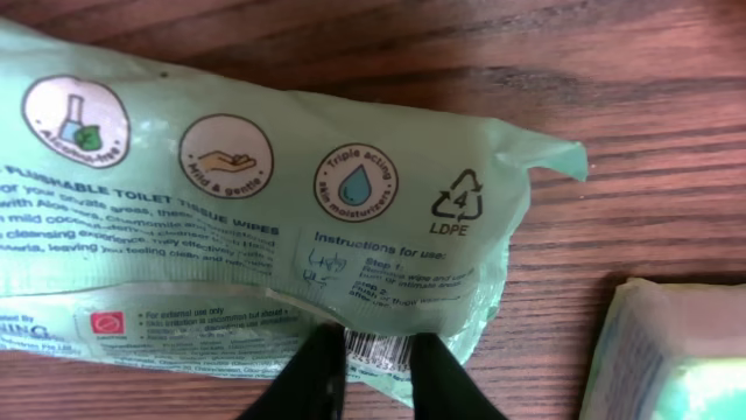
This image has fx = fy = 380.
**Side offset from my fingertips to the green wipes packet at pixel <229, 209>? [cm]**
2.9 cm left

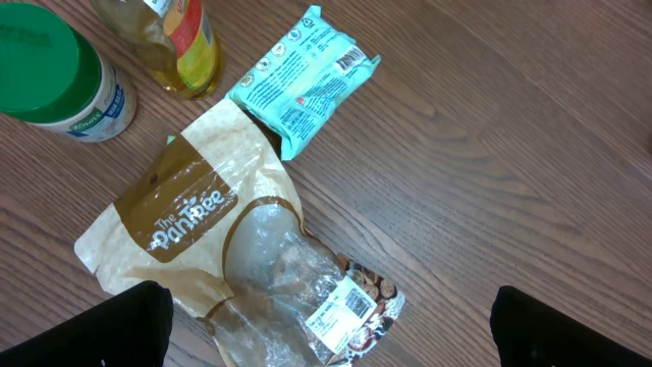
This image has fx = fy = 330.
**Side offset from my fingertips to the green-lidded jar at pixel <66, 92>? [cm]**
15.3 cm left

